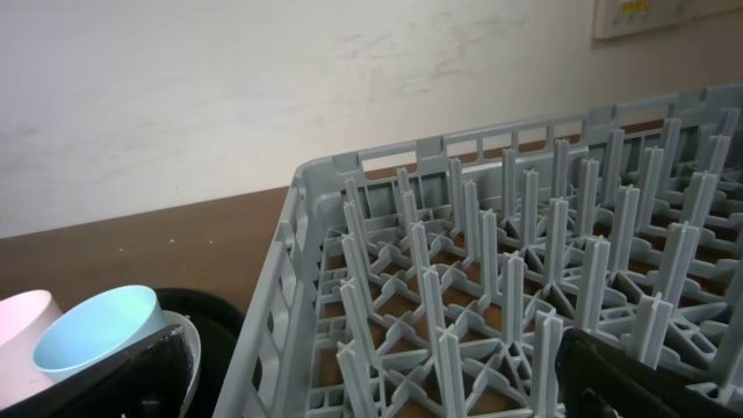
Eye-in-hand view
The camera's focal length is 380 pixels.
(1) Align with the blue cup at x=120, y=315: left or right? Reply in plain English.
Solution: To grasp the blue cup at x=120, y=315, the jaws have to slide left.
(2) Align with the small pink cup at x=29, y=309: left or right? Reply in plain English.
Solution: To grasp the small pink cup at x=29, y=309, the jaws have to slide left.
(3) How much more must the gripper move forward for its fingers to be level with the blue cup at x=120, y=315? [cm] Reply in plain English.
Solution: Depth-wise, along the approach, the blue cup at x=120, y=315 lies in front of the fingers by 15.3 cm.
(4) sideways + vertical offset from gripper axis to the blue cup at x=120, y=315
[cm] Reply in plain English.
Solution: In the end effector's frame, pointing the fingers straight at the blue cup at x=120, y=315 calls for a shift of 19.1 cm left and 12.2 cm down.
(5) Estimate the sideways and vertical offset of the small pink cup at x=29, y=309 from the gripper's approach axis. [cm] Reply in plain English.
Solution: The in-plane displacement from the gripper axis to the small pink cup at x=29, y=309 amounts to 27.3 cm left and 12.7 cm down.
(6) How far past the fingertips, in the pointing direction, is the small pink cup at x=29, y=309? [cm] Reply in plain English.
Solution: Along the tool axis, the small pink cup at x=29, y=309 sits beyond the tool tip by 16.5 cm.
